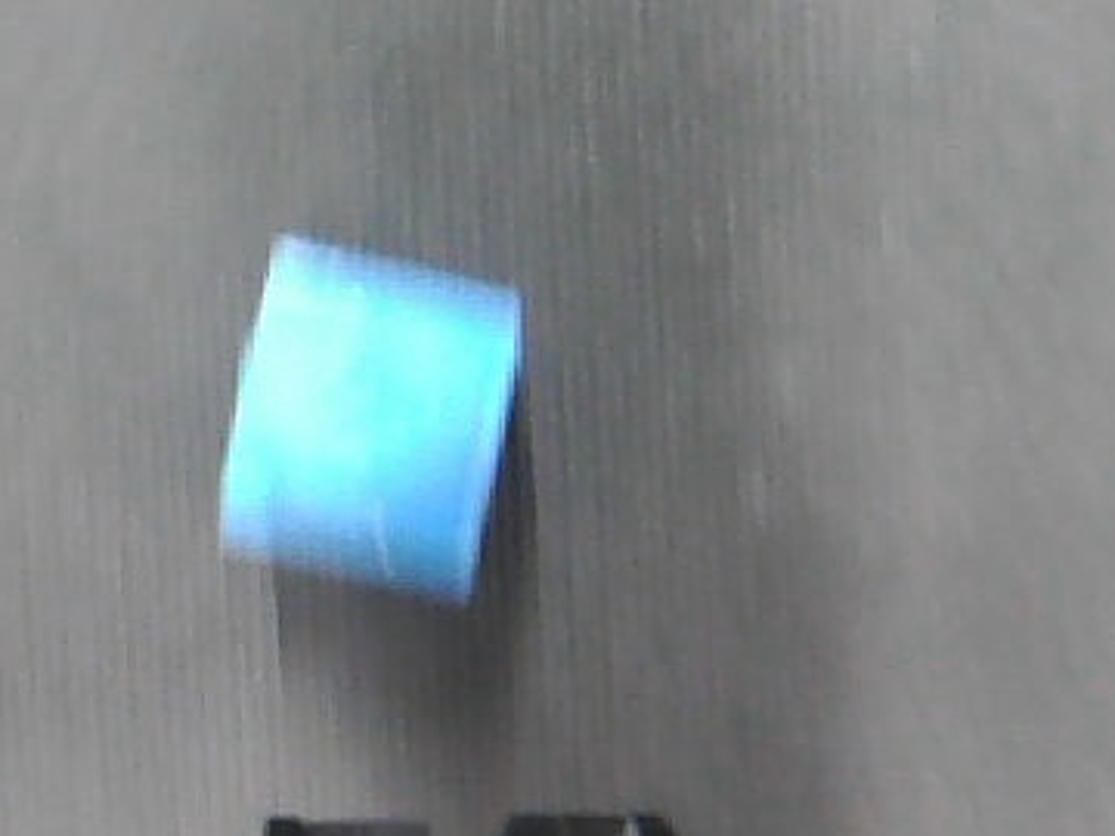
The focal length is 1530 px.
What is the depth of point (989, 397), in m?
0.209
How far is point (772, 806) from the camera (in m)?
0.212
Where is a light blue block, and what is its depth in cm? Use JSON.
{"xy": [379, 376], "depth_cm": 19.5}
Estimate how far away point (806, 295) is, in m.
0.210
